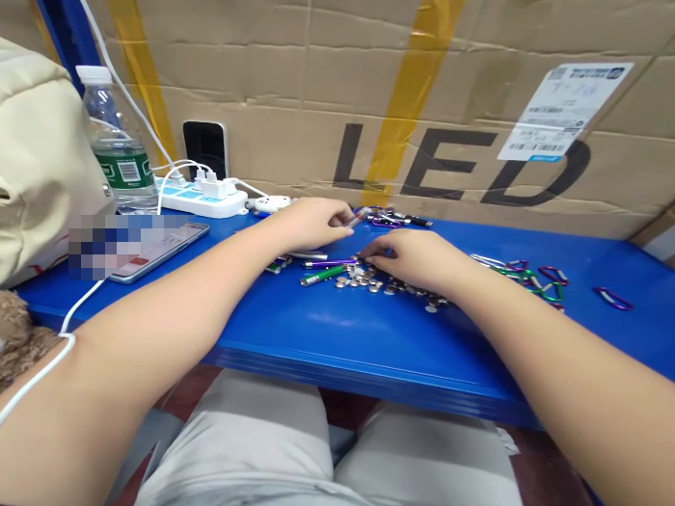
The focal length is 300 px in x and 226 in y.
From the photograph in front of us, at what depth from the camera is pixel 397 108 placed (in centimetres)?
45.8

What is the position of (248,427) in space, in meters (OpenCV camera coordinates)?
(-0.114, 0.303, 0.357)

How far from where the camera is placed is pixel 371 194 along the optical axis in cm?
54.8

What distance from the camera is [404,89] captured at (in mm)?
441

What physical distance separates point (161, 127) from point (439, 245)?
0.489 metres

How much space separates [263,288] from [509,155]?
16.43 inches

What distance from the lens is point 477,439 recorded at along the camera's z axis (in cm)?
45.1

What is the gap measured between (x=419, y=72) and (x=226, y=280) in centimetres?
41.3

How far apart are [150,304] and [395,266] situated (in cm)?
23.4

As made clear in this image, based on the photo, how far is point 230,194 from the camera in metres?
0.465

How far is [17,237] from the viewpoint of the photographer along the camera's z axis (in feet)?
0.657

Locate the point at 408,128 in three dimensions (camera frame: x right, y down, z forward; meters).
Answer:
(0.090, -0.224, 0.474)

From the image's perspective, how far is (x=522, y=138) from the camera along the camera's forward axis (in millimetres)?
476

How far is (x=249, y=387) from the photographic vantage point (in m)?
0.425

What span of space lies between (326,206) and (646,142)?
427mm

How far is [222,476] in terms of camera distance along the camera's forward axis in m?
0.298

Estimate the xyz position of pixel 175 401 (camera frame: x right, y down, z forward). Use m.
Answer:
(-0.502, 0.617, 0.818)

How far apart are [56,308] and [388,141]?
0.522 metres
